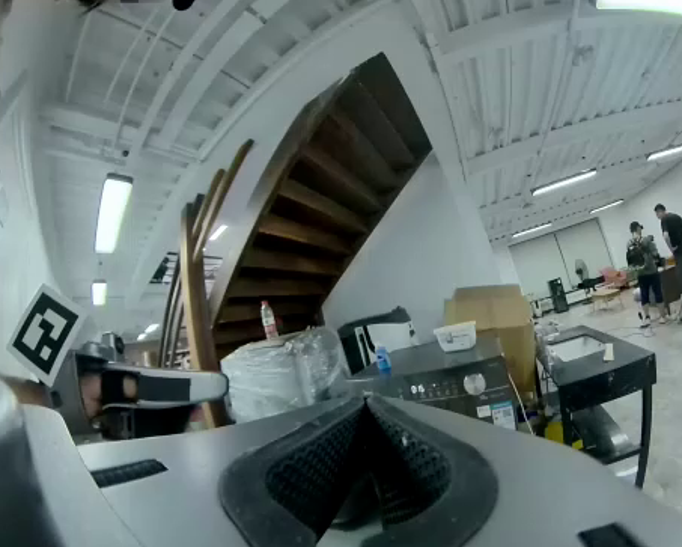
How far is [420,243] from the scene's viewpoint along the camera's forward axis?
2.103m

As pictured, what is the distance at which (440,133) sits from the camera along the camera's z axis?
1.654m

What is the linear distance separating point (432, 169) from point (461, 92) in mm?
770

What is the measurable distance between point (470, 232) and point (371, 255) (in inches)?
39.83

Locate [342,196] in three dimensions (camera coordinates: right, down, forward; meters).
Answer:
(0.007, -0.637, 1.847)

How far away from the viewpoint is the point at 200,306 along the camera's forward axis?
1638 mm

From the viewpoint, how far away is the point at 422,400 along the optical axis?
25.31 inches

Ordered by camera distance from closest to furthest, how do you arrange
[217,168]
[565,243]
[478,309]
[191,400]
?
[191,400] → [478,309] → [217,168] → [565,243]

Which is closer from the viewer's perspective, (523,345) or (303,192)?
(523,345)

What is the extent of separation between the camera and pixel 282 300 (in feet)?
7.562

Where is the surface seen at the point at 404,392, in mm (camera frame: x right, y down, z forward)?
(207, 399, 682)

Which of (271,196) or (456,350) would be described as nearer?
(456,350)

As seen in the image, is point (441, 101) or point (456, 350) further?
point (441, 101)

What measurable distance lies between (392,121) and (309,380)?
1.940m

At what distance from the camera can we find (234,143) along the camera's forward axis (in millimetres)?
1369

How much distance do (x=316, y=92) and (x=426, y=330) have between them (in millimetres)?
2049

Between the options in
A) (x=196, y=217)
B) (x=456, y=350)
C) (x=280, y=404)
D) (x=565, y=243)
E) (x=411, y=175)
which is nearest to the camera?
(x=456, y=350)

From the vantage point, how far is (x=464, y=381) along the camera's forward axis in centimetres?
57.6

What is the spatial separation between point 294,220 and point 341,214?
40.5cm

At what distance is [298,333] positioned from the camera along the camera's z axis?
3.925 ft

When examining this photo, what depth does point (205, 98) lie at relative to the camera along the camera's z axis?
1173mm

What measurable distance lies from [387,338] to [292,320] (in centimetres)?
114.8

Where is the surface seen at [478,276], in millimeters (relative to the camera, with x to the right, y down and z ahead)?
(1266, 15, 1888)
